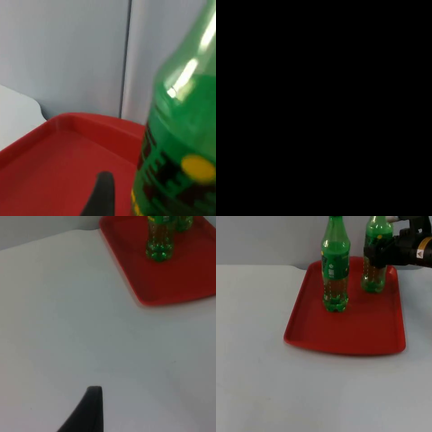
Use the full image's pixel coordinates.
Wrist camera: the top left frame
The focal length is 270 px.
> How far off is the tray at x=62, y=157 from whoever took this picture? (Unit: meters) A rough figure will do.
0.30 meters
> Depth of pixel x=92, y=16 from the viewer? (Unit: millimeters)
264 millimeters
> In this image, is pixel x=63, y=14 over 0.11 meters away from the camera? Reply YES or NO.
YES
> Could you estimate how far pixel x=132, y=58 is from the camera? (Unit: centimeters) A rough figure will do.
27 centimeters
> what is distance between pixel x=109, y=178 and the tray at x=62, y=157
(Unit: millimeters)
207 millimeters
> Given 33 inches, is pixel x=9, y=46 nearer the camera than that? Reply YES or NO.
YES
